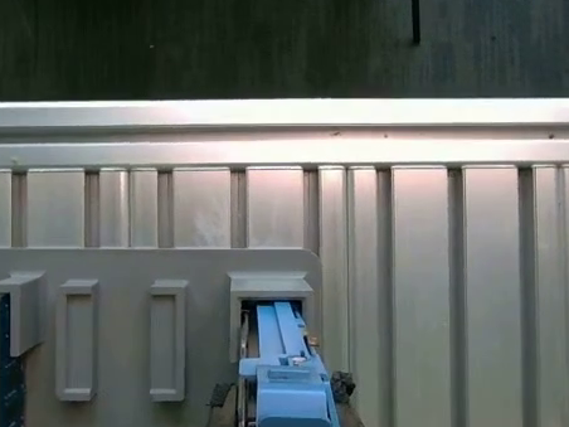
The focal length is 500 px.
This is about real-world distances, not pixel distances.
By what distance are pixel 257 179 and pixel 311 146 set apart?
35 millimetres

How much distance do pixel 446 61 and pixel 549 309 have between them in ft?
3.17

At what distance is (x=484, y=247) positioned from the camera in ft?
0.93

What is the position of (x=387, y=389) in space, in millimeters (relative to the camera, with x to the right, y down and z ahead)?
(56, 96, 281)

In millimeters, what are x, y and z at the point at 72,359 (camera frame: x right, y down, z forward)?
(-108, 75, 250)

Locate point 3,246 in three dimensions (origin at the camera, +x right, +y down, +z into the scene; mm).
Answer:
(-151, 18, 258)

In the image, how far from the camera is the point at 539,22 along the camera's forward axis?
116.6 cm

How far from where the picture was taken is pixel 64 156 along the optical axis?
26.1 centimetres

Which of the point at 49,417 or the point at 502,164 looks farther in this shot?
the point at 502,164

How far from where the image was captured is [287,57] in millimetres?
1105

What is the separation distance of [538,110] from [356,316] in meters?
0.15

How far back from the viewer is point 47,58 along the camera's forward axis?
3.458 ft

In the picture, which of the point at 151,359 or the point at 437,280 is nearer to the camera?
the point at 151,359

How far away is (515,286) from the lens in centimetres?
28.6

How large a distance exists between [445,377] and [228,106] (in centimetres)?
19.0

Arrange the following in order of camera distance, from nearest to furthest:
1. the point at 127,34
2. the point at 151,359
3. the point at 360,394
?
the point at 151,359 < the point at 360,394 < the point at 127,34

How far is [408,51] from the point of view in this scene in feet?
3.71

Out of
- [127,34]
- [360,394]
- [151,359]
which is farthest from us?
[127,34]

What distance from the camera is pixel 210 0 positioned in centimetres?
108.7

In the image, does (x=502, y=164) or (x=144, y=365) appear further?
(x=502, y=164)

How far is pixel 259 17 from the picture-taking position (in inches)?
43.23

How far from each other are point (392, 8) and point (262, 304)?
3.472 feet

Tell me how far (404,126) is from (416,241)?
6.3 centimetres
